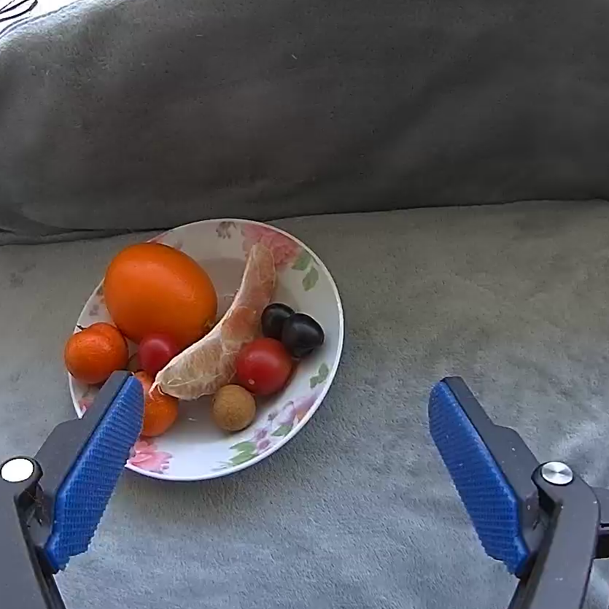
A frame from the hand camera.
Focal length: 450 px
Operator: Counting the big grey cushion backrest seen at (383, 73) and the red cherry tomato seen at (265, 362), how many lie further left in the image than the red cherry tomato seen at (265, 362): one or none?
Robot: none
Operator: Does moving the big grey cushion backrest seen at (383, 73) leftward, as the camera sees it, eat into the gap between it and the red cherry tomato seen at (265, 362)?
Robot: yes
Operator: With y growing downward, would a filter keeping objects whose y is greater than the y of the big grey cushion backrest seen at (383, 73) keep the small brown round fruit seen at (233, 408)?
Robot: yes
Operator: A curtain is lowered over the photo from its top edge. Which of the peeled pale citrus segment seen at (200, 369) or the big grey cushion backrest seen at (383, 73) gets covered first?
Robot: the big grey cushion backrest
